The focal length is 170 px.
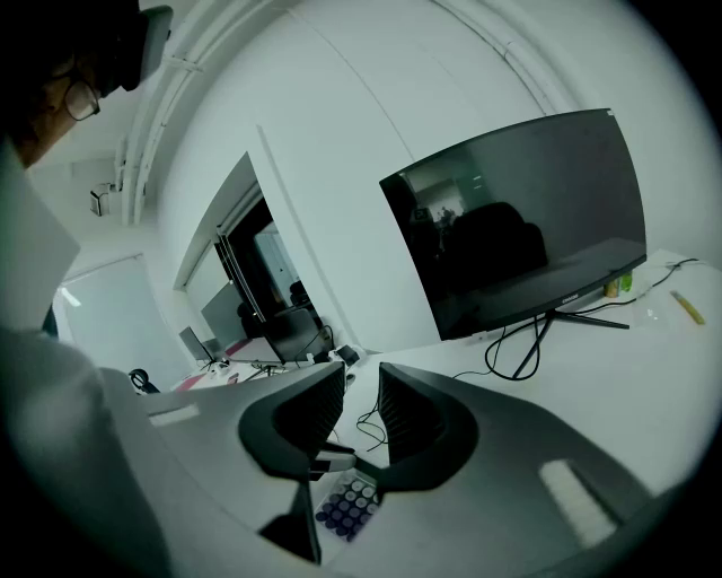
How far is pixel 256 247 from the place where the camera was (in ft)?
3.42

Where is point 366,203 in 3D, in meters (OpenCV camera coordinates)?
(0.017, -0.274, 0.537)

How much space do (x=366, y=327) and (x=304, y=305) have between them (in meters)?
0.50

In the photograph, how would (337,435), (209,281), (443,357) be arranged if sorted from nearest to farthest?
(337,435), (443,357), (209,281)

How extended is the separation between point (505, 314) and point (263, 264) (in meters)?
1.26

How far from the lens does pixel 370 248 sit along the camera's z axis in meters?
0.58

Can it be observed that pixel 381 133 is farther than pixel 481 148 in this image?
Yes

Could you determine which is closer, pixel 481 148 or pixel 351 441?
pixel 481 148

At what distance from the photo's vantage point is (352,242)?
1.946 ft

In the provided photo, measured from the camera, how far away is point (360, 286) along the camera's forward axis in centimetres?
63.5

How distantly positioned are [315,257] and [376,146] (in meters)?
0.46

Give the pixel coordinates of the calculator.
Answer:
[348, 506]

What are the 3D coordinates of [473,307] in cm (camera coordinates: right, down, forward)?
(23.2, 4.5, 31.6)

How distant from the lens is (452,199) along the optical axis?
0.871 ft

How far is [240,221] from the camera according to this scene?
100.9cm

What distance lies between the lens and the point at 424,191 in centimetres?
27.9

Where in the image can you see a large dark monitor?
(519, 237)

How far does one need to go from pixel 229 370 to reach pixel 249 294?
2.032 feet

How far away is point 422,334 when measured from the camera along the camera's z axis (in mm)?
610
